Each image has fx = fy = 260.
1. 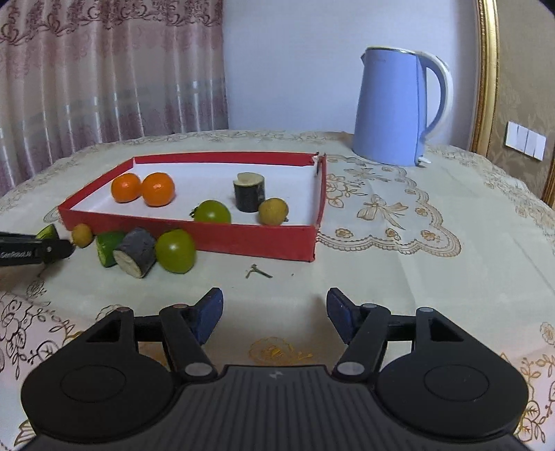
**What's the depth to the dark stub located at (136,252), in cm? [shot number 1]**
18.8 cm

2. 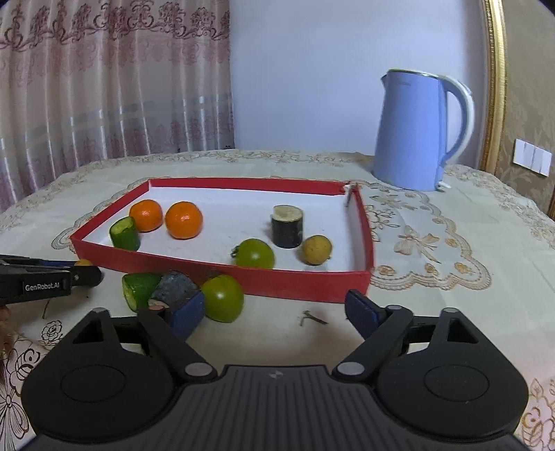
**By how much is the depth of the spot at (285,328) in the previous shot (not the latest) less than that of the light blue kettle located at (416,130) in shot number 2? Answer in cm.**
24.1 cm

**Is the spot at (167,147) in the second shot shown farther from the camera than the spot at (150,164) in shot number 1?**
Yes

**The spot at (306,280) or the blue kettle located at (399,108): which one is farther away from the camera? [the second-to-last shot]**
The blue kettle located at (399,108)

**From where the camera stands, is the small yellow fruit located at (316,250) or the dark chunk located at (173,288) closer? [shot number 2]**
The dark chunk

